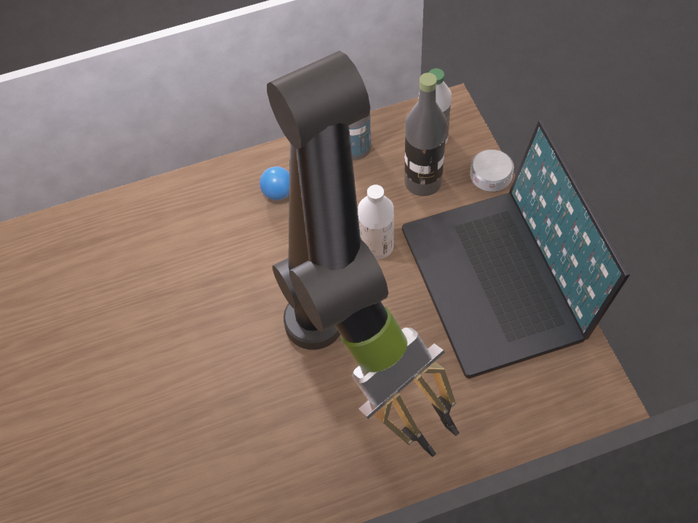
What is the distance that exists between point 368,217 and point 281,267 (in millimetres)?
226

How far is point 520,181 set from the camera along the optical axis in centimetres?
185.1

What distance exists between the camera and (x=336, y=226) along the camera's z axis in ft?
3.629

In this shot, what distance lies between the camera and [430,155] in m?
1.816

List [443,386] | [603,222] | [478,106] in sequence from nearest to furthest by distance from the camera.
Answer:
[443,386] < [603,222] < [478,106]

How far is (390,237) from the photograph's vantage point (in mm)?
1813

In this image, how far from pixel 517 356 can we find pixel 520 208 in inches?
12.36

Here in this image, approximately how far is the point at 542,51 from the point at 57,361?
1.841 m

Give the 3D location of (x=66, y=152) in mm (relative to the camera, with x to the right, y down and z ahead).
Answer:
(-645, -250, 2208)

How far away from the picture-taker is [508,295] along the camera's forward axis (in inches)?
70.40

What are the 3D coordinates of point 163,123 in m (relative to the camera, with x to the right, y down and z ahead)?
(-0.429, -0.321, 2.240)

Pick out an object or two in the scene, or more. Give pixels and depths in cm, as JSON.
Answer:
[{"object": "ball", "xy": [275, 183], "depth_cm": 188.2}, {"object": "can", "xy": [491, 170], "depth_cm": 191.1}]

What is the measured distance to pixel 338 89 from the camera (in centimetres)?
106.6

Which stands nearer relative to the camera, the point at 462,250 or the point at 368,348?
the point at 368,348

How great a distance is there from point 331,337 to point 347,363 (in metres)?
0.055

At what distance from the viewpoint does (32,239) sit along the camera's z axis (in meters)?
1.908

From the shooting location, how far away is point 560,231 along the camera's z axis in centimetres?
174.3

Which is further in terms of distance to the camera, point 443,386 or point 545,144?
point 545,144
